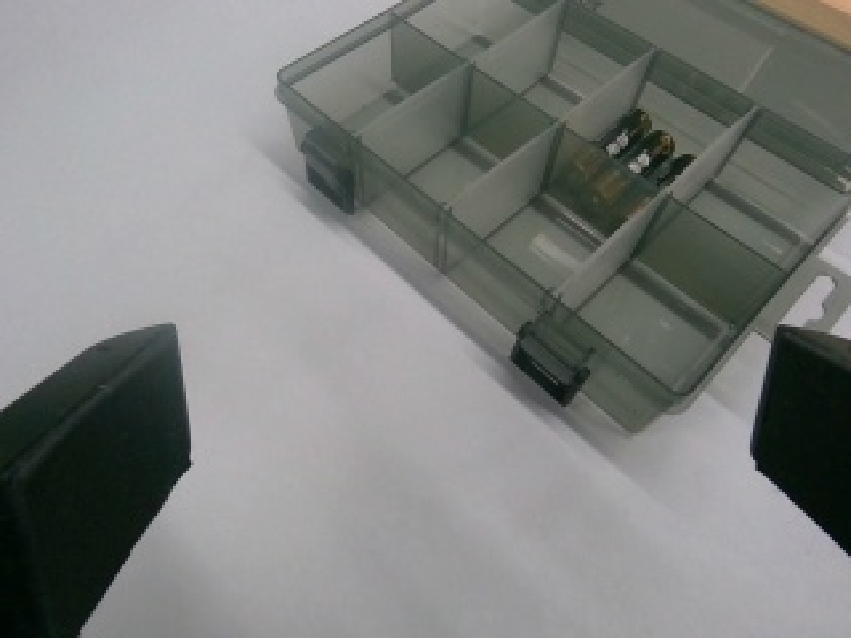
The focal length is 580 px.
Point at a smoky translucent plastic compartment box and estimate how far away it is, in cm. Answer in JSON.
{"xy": [450, 105], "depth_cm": 24.7}
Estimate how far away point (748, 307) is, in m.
0.207
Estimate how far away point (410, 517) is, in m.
0.191
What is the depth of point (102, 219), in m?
0.250
